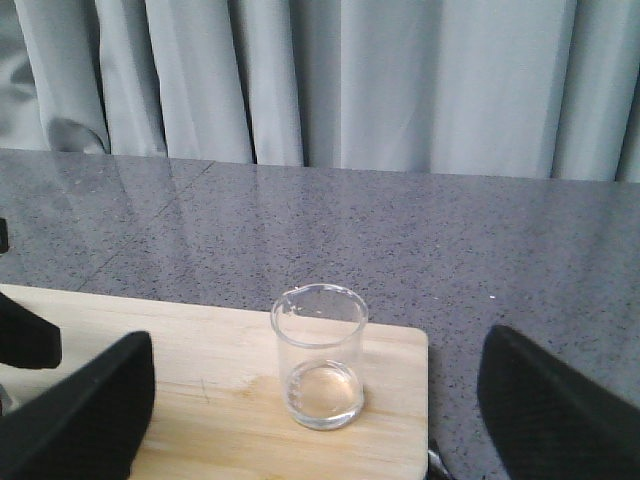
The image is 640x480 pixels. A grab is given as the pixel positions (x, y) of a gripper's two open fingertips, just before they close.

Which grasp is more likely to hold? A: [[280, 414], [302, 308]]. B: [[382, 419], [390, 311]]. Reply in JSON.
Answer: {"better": "A", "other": "slips"}

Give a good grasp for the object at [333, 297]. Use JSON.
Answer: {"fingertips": [[254, 358], [388, 354]]}

